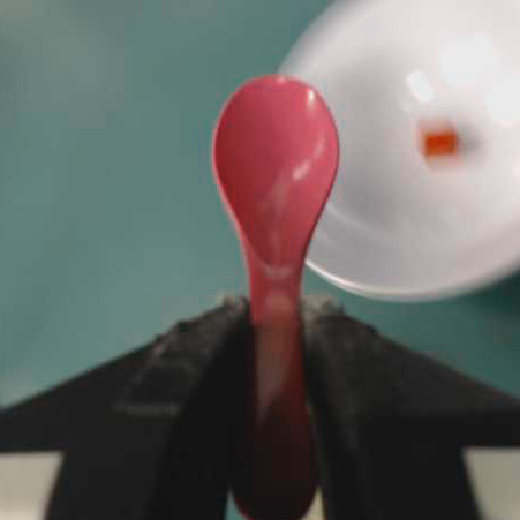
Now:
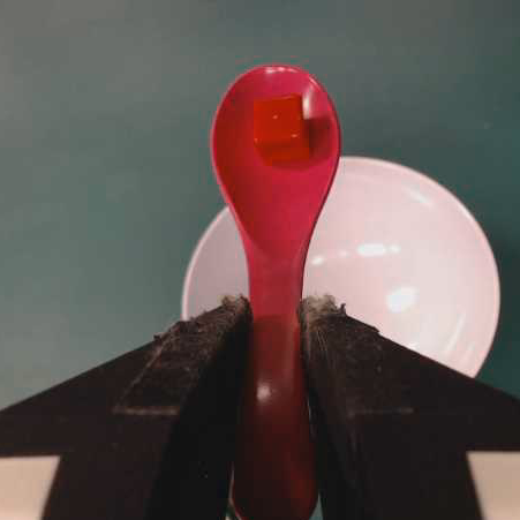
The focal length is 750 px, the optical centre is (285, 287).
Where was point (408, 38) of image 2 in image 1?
out of view
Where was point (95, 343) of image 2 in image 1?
[226, 259]
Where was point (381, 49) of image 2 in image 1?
out of view
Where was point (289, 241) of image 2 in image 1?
moved
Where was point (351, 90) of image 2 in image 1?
out of view
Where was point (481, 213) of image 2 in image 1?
out of view
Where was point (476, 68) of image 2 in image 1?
out of view
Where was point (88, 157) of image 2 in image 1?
[179, 82]
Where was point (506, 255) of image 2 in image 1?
out of view
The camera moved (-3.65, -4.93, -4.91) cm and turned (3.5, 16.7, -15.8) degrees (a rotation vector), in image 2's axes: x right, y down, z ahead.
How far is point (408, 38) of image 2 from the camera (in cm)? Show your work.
Match in image 1: out of view, so can't triangulate
Depth by eye ≈ 51.1 cm
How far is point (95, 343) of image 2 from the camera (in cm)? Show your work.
Match in image 1: (226, 259)
Lens distortion: small
Without the rotation = (226, 259) rotated by (-3.5, -16.7, 15.8) degrees = (2, 257)
Parallax in x = 2 - 95 = -93 px
Pixels from centre = 2 - 285 = -283 px
Depth = (focal length × move right - pixels from centre × move ahead) / parallax = (750 × (-3.65) - (-283) × (-4.91)) / (-93) = (-2737.5 - 1389.53) / (-93) = -4127.03 / (-93) = 44.4 cm
